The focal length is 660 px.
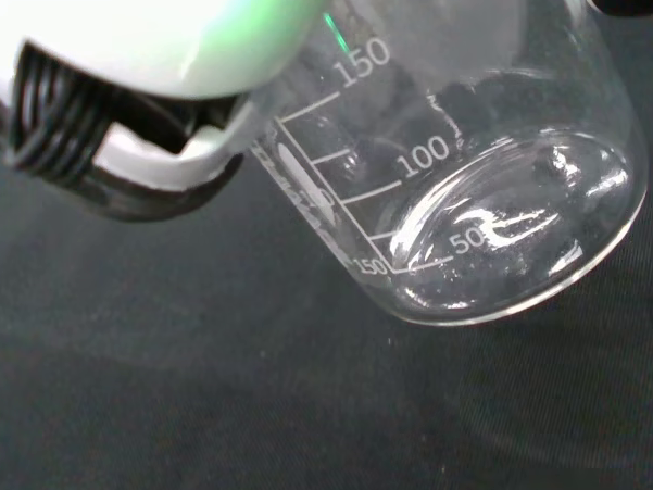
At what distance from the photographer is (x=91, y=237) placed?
0.250m

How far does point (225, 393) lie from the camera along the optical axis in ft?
0.582

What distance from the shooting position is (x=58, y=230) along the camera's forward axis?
26.2 cm

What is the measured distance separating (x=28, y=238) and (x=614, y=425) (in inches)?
8.79

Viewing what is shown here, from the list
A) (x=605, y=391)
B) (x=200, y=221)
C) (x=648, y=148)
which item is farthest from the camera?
(x=200, y=221)

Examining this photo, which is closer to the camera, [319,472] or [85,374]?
[319,472]

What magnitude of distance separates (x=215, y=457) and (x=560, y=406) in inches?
3.24

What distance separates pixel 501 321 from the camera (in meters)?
0.160

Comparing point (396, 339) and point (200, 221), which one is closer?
point (396, 339)

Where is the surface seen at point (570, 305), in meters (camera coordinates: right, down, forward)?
(0.057, 0.014, 0.156)

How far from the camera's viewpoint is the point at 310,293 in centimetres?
19.0

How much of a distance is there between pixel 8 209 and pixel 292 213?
14.6 cm

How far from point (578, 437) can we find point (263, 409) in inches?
2.95

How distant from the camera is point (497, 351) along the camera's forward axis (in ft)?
0.510

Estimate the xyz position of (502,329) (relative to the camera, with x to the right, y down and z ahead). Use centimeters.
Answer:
(4.2, 2.0, 15.9)

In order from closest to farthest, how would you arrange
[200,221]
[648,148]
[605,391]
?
1. [605,391]
2. [648,148]
3. [200,221]

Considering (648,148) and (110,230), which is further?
(110,230)

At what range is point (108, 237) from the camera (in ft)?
0.807

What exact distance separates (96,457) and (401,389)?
0.280ft

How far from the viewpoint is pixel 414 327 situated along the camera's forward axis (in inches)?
6.63

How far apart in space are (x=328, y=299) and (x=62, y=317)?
0.098 meters

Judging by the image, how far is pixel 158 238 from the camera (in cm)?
23.4

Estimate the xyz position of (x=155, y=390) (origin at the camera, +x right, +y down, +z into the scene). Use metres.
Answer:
(-0.048, 0.041, 0.187)
